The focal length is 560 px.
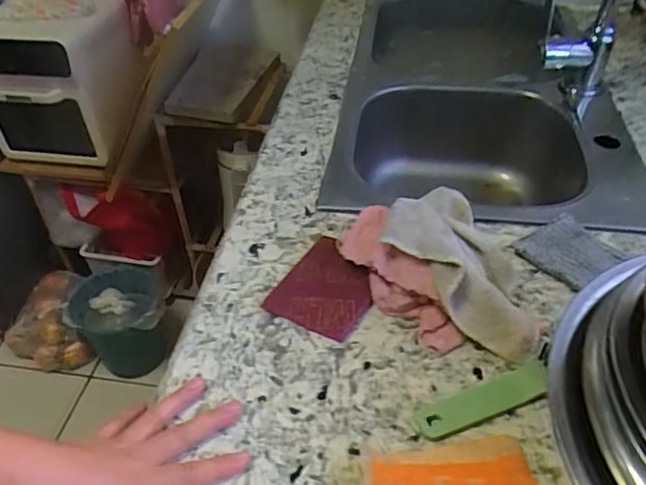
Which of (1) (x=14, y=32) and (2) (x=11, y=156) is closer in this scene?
(1) (x=14, y=32)

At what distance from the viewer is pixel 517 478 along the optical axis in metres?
0.383

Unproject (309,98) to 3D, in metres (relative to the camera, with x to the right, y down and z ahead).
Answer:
(-0.020, -0.207, 0.800)

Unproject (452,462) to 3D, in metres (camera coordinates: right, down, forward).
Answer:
(0.091, 0.154, 0.399)

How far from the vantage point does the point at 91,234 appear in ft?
4.572

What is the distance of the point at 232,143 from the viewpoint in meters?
1.271

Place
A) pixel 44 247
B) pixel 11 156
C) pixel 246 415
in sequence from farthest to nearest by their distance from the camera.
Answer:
1. pixel 44 247
2. pixel 11 156
3. pixel 246 415

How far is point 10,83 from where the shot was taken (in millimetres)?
1162

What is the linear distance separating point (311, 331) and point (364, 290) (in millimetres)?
63

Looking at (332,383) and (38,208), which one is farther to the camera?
(38,208)

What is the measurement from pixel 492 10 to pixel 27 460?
103.5 centimetres

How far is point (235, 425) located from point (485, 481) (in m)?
0.185

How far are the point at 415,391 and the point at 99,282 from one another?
1128mm

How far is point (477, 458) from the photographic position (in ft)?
1.327

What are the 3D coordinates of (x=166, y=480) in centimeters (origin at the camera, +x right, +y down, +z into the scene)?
(-10.9, 16.5, 39.2)

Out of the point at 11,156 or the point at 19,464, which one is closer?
the point at 19,464

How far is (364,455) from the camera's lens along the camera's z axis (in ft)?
1.348

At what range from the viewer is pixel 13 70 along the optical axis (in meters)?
1.158

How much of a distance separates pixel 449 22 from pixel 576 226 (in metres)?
0.611

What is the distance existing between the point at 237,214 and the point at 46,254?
3.674 ft

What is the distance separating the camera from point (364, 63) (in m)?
0.922

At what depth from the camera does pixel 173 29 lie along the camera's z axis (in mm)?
1088

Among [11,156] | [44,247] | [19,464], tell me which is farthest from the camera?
[44,247]
